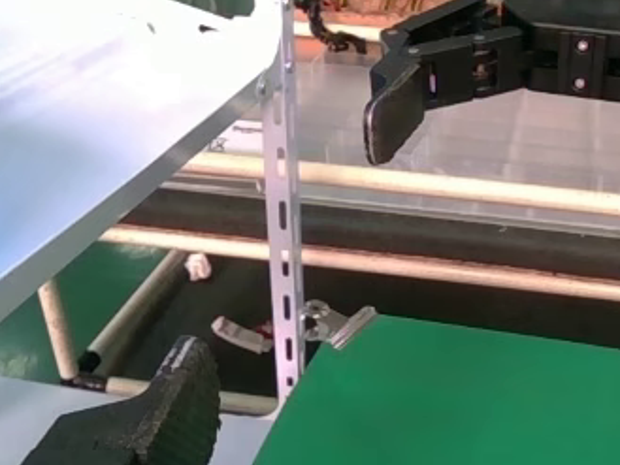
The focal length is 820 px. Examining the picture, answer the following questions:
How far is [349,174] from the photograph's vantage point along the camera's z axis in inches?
41.99

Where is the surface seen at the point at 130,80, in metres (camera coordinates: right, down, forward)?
(-0.116, -0.100, 0.587)

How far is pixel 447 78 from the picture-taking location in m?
0.32

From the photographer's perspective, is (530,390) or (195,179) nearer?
(530,390)

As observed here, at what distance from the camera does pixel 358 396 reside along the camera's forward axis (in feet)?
2.32

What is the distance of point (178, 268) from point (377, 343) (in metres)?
1.04

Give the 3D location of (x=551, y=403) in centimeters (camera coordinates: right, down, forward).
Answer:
(21.2, 15.1, 69.3)

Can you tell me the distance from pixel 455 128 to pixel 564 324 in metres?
0.38

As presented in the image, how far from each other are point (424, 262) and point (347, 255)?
10.2cm

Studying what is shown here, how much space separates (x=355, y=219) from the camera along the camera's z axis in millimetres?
1103

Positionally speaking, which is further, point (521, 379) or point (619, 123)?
point (619, 123)

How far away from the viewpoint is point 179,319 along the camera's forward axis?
5.319 ft

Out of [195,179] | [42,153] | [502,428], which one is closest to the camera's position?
[42,153]

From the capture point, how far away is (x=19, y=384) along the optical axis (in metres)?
0.96

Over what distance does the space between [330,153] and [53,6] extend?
1.968 ft

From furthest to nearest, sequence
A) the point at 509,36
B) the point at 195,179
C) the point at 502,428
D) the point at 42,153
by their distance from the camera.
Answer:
the point at 195,179 > the point at 502,428 > the point at 42,153 > the point at 509,36

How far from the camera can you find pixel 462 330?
794mm

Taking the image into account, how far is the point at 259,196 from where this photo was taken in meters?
1.16

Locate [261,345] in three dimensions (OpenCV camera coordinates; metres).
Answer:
(-0.085, 0.206, 1.501)

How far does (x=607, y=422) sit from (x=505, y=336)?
0.15m

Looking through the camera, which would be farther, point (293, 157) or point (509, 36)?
point (293, 157)

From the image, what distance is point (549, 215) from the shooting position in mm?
1062

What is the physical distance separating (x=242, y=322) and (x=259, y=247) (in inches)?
20.00
